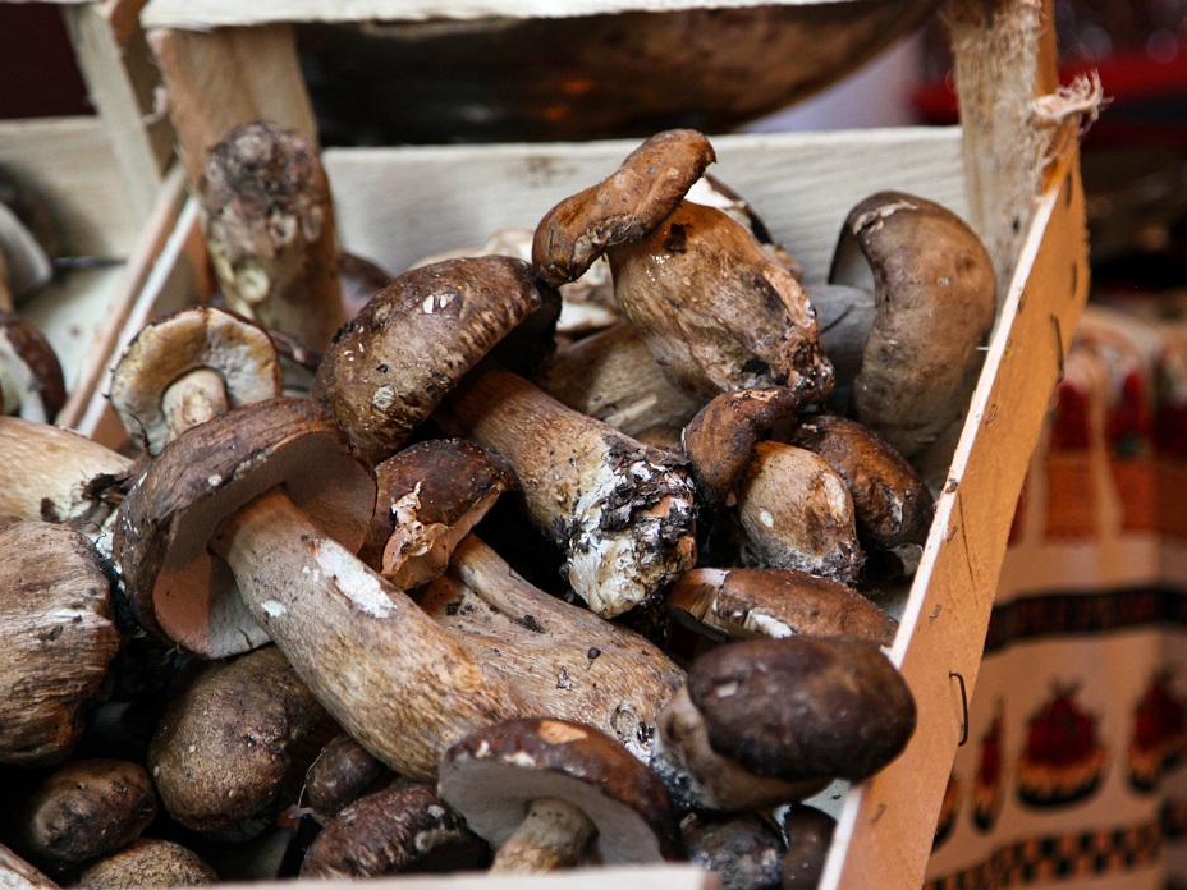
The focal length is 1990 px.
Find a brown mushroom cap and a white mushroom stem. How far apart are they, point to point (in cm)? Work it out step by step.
Brown mushroom cap: pixel (920, 317), depth ≈ 66.2 cm
White mushroom stem: pixel (361, 638), depth ≈ 56.8 cm
Offset in the image plane ≈ 19.3 cm
Depth offset = 66.2 − 56.8 = 9.4 cm
Straight-line distance = √(offset in the image plane² + depth offset²) = √(19.3² + 9.4²) = 21.5 cm
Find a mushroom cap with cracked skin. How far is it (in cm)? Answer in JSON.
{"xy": [215, 495], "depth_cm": 55.1}
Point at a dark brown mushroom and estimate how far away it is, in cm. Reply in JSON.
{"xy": [559, 798], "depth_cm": 52.4}
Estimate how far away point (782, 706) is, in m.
0.51
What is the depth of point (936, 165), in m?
0.76
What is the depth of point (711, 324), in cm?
64.6
